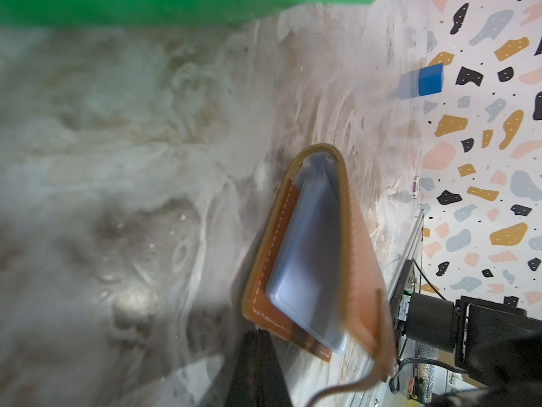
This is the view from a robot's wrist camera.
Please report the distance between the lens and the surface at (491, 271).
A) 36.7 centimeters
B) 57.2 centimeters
B
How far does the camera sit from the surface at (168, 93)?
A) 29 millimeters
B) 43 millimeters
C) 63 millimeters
C
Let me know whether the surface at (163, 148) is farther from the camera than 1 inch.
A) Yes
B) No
A
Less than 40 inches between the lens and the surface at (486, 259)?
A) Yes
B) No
A
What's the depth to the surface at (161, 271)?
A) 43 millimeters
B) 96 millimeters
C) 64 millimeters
C
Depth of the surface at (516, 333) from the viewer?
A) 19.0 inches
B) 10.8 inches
B
